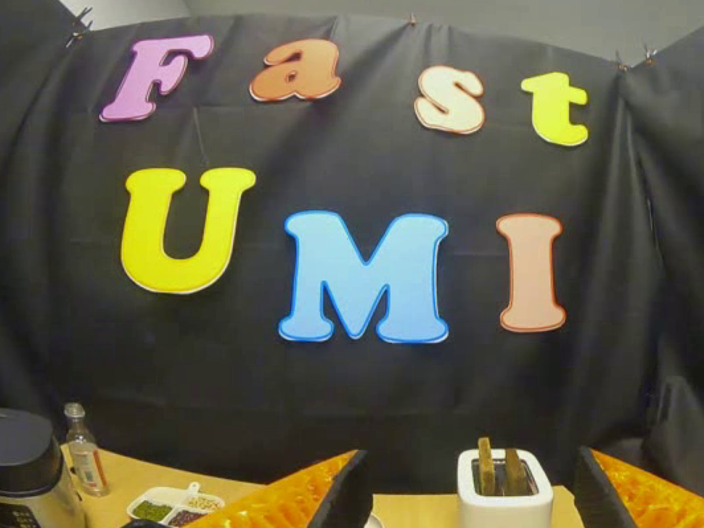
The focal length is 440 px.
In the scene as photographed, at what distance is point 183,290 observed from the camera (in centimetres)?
93.9

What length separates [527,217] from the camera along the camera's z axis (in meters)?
1.01

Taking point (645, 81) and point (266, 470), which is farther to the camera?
point (645, 81)

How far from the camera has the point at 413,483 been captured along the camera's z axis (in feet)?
2.90

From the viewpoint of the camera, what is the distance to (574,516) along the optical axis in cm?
55.6

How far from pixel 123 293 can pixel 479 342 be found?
2.878ft

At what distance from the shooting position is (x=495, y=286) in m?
0.98

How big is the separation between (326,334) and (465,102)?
31.10 inches

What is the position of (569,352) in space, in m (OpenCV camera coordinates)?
(0.534, 0.255, 0.944)

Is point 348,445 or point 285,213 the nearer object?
point 348,445

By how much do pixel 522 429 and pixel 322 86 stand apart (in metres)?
1.14

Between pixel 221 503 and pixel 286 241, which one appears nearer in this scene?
pixel 221 503

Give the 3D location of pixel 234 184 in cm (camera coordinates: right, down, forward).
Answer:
(-29.3, -21.3, 99.4)

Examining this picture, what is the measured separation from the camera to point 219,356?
3.041 feet

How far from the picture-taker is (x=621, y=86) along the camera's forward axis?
1.11 m

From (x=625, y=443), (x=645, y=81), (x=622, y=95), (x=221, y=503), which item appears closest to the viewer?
(x=221, y=503)

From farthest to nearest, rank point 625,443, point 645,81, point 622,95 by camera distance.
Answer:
point 622,95 > point 645,81 > point 625,443

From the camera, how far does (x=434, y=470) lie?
88.9cm

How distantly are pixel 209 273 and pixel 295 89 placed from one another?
23.03 inches

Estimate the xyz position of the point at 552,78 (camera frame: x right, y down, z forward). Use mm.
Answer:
(587, -684, 1126)

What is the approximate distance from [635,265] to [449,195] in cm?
52.9

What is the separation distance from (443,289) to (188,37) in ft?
3.90

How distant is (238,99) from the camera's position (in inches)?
41.94
